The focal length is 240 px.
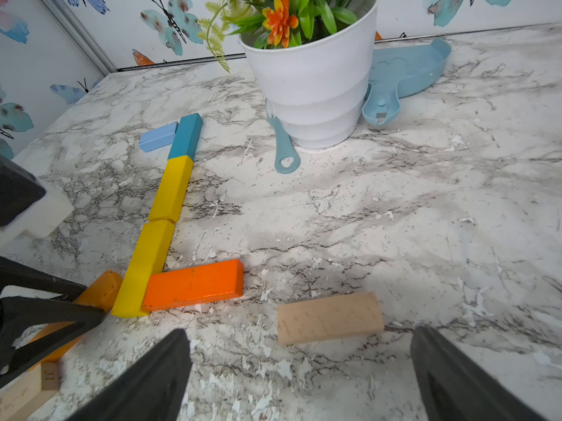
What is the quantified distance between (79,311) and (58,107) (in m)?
0.637

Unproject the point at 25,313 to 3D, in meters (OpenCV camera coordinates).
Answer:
(-0.159, 0.060, 0.158)

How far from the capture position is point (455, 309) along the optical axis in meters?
0.160

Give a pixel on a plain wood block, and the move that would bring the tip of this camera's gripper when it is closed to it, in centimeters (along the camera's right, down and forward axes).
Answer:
(31,391), offset (-20.9, 8.8, 11.2)

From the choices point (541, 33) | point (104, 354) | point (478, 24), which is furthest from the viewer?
point (478, 24)

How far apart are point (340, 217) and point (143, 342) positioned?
20.5 centimetres

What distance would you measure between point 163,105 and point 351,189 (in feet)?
1.296

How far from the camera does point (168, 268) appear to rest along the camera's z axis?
9.89 inches

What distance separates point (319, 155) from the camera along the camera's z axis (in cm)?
27.6

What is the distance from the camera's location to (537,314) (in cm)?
14.5

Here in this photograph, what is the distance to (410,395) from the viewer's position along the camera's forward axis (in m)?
0.144

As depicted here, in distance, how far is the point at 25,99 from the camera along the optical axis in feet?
1.822

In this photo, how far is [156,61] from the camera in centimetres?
61.0

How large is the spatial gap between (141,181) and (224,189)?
0.455 ft

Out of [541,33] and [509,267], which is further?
[541,33]

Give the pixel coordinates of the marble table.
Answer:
(468, 218)

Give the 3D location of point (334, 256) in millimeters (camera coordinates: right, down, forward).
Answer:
(48, 38, 206)

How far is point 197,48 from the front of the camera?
1.785 ft

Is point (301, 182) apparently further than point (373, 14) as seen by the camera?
Yes
